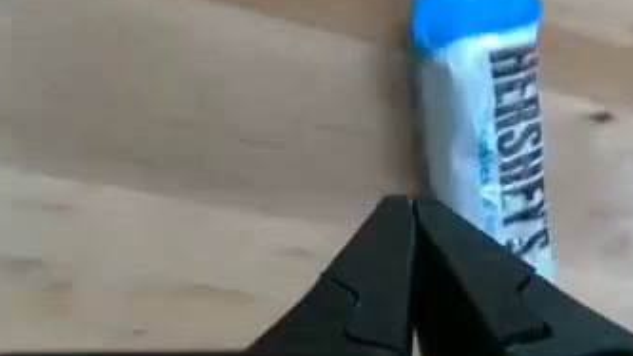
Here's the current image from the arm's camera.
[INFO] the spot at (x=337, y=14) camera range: 5 in
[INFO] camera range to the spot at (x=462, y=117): 5 in
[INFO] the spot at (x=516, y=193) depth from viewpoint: 6 in
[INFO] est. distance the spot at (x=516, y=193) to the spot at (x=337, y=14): 2 in
